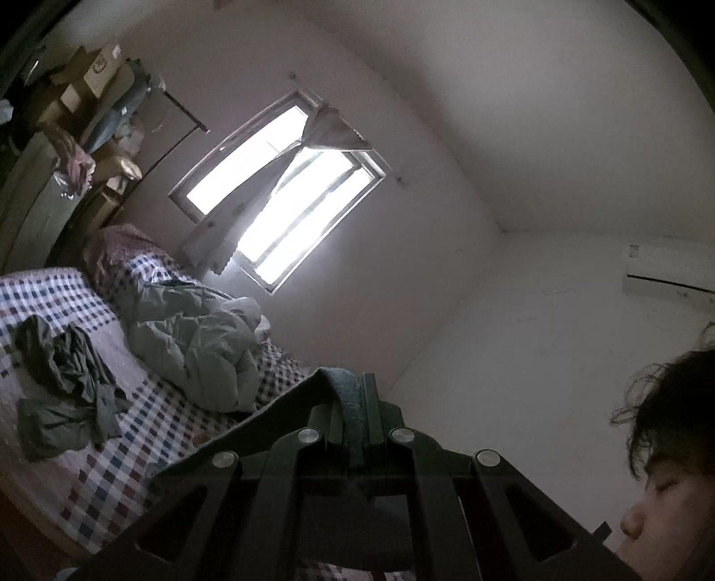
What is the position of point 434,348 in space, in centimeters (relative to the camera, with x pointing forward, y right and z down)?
(207.8, 64.9, 30.4)

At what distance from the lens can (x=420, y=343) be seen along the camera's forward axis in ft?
7.023

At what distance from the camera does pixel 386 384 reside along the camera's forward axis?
205.8 centimetres

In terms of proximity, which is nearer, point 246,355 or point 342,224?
point 246,355

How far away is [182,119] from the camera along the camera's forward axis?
113.7 cm

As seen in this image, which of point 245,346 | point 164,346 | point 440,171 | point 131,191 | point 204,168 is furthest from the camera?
point 440,171

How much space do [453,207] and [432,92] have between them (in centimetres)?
100.8

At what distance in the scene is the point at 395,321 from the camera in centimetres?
202.8

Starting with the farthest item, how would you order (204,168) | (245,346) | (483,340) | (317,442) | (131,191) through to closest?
(483,340), (204,168), (131,191), (245,346), (317,442)

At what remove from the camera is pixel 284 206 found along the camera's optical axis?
172.9cm

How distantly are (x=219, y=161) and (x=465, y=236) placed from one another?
6.636 ft

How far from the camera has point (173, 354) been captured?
795 millimetres

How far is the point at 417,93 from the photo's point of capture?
65.24 inches

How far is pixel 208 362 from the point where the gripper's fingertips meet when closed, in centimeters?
86.5

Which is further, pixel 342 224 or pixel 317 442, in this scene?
pixel 342 224

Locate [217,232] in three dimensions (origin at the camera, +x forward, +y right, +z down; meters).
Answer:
(1.404, -0.766, -0.443)

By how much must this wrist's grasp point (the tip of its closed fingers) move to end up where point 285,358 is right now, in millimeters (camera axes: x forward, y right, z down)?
(1356, -365, 238)

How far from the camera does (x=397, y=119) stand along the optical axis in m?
1.807

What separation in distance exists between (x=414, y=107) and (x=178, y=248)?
2102mm

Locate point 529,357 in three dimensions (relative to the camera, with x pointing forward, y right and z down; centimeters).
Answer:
(139.4, 107.8, 29.1)

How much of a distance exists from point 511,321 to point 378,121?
1.774m

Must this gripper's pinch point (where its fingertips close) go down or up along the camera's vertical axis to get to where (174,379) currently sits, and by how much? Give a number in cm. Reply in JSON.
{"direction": "down", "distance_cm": 20.2}

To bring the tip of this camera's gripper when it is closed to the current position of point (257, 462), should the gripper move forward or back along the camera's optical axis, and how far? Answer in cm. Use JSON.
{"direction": "back", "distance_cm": 6.4}

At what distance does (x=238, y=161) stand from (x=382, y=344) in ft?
5.393

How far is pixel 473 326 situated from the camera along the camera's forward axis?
1937mm

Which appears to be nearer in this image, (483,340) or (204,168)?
(204,168)

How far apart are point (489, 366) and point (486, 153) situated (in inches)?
64.98
